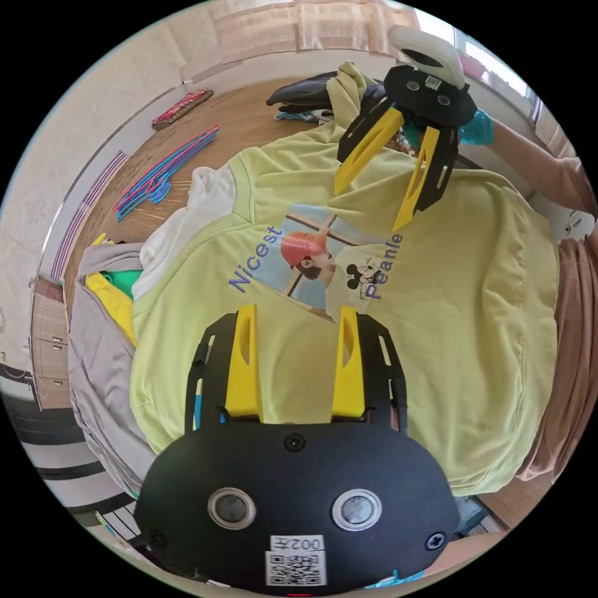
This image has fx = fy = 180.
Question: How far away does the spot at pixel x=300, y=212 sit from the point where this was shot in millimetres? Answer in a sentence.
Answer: It's about 213 millimeters away.

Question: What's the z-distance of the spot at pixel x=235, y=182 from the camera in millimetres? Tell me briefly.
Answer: Looks like 234 millimeters.

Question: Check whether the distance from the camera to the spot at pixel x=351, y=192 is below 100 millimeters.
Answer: Nope.

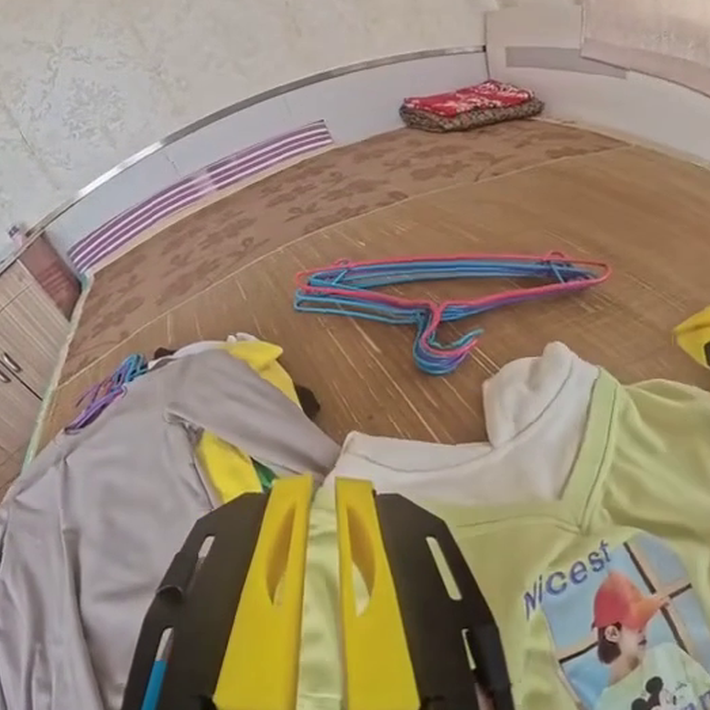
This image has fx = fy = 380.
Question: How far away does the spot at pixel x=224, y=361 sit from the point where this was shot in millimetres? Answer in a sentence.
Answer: It's about 401 millimeters away.

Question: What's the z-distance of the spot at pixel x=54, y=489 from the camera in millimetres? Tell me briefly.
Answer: Looks like 398 millimeters.

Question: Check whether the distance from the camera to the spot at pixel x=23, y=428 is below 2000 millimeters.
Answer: Yep.

